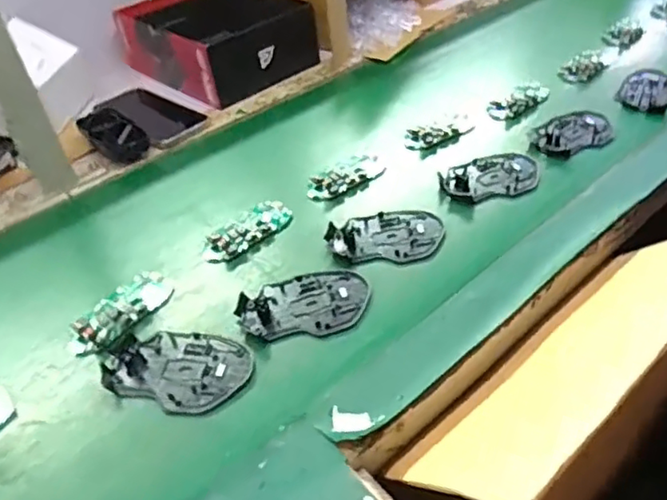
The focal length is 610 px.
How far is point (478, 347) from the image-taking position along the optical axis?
0.492m

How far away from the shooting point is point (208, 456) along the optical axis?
449 millimetres

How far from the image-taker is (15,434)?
487mm

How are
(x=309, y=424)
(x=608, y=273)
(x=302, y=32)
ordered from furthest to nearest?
(x=302, y=32) → (x=608, y=273) → (x=309, y=424)

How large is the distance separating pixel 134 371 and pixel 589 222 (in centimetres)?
43.2

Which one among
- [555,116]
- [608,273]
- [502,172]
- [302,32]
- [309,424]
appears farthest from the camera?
[302,32]

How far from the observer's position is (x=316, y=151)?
781 mm

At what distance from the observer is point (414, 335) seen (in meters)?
0.508

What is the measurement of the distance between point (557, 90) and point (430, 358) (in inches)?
18.93

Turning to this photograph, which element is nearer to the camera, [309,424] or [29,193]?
[309,424]

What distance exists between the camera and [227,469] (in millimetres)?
439

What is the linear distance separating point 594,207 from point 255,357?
0.359 metres

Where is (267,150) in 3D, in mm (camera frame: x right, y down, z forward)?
(-81, -125, 770)

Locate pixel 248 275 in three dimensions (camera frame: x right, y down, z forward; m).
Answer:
(-0.080, 0.025, 0.586)

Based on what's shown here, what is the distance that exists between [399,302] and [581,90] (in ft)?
1.485

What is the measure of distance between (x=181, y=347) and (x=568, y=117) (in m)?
0.528

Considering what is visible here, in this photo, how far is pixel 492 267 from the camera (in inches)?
21.85

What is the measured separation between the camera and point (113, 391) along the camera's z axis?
501mm

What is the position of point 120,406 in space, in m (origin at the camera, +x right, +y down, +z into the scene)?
(-0.166, 0.123, 0.493)

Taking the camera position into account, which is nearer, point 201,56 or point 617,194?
point 617,194

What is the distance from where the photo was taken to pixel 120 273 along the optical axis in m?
0.672

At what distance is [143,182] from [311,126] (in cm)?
23.2

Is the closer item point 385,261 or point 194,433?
point 194,433
